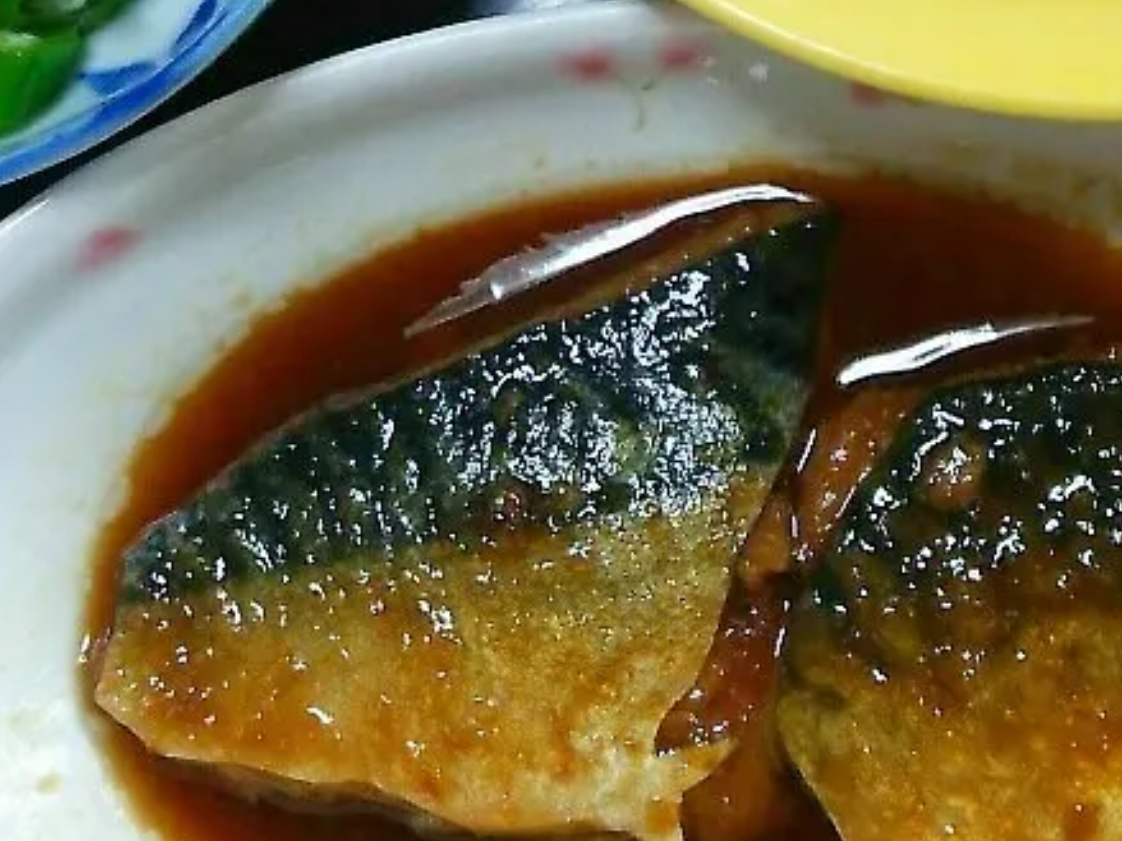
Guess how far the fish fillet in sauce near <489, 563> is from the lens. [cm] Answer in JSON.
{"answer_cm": 34.1}

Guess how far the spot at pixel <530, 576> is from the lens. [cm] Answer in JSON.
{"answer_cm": 34.1}

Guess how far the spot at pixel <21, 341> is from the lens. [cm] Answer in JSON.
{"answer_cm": 34.5}

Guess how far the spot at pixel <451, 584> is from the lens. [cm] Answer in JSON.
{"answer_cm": 34.2}

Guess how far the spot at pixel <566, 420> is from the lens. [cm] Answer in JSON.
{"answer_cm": 34.1}

